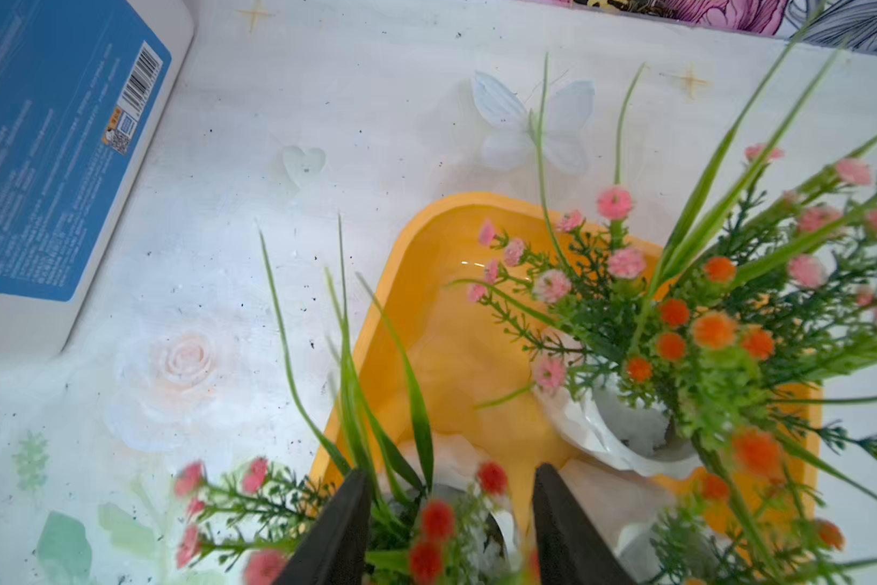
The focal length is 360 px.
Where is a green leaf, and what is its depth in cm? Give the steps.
Location: (132, 539)
Opposite edges: (97, 514), (155, 554)
Size in pixels = √((155 − 97)² + (554 − 514)²) = 70 px
Real size ≈ 4.6 cm
Depth = focal length × real size / size in pixels = 360 × 4.6 / 70 = 23.7 cm
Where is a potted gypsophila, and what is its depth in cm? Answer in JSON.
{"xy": [788, 306], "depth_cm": 13.0}
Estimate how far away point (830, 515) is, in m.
0.257
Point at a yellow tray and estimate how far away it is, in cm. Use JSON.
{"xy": [469, 362], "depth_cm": 26.3}
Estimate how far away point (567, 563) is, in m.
0.067
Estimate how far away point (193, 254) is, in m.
0.272
